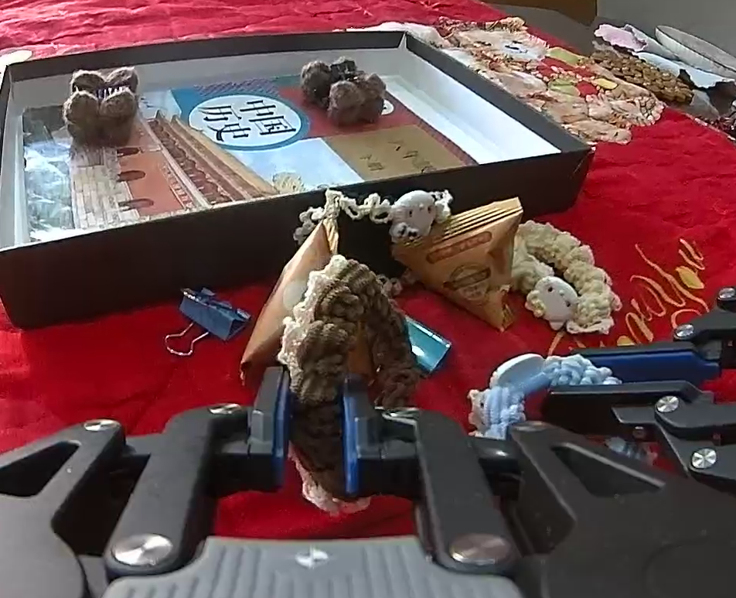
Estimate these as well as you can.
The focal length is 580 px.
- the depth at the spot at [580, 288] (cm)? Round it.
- 27 cm.
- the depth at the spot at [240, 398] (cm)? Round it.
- 20 cm.
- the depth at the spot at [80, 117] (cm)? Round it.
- 28 cm.
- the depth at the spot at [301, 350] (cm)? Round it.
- 15 cm.
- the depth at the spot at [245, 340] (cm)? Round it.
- 22 cm.
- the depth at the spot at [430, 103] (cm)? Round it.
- 41 cm.
